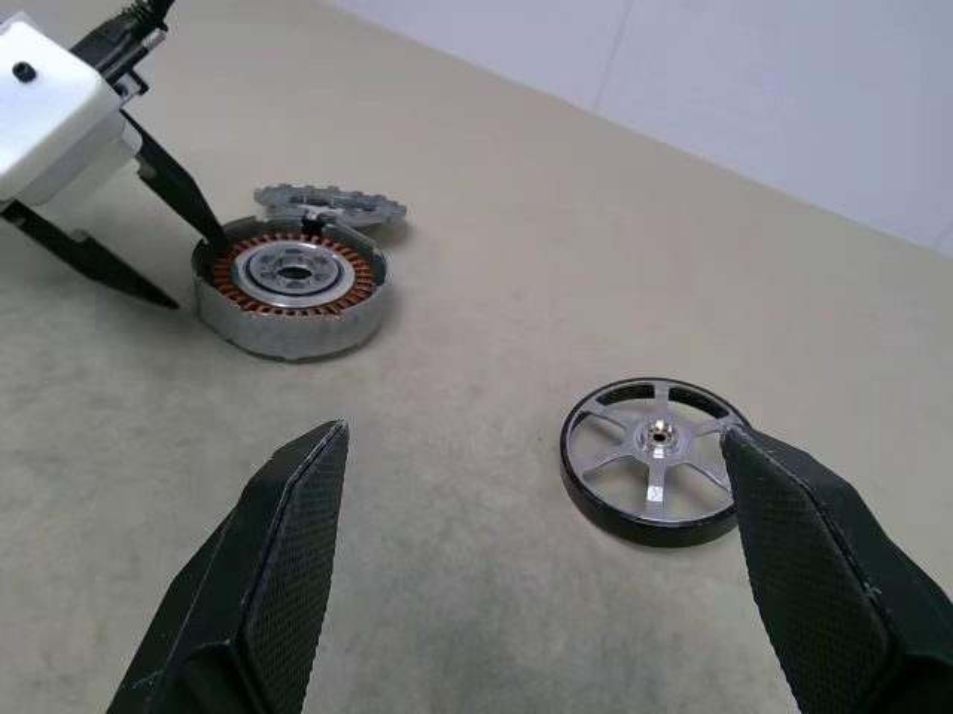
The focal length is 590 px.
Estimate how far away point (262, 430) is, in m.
0.243
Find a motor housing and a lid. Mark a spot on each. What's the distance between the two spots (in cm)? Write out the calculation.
Motor housing: at (291, 287), depth ≈ 28.5 cm
Lid: at (329, 201), depth ≈ 36.2 cm
Gap in the image plane ≈ 6.2 cm
Depth gap = 36.2 − 28.5 = 7.7 cm
Total distance = √(gap in the image plane² + depth gap²) = √(6.2² + 7.7²) = 9.9 cm
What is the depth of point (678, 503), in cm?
24.5
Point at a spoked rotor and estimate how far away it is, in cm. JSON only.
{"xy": [655, 460], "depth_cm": 23.7}
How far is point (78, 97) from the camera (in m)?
0.170
